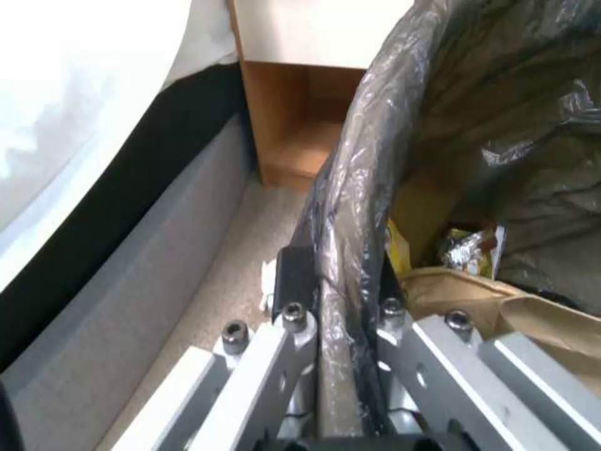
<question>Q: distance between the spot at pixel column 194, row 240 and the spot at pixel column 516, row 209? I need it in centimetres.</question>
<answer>about 59.6 cm</answer>
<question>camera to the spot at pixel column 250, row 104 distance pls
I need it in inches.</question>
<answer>about 28.8 in</answer>
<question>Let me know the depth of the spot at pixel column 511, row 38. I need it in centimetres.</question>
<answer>about 15.2 cm</answer>
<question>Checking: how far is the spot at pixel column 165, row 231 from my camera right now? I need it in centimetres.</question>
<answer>about 59.8 cm</answer>
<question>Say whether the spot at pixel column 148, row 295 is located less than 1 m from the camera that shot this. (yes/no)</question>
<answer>yes</answer>
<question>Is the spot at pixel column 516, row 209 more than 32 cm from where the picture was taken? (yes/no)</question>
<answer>no</answer>
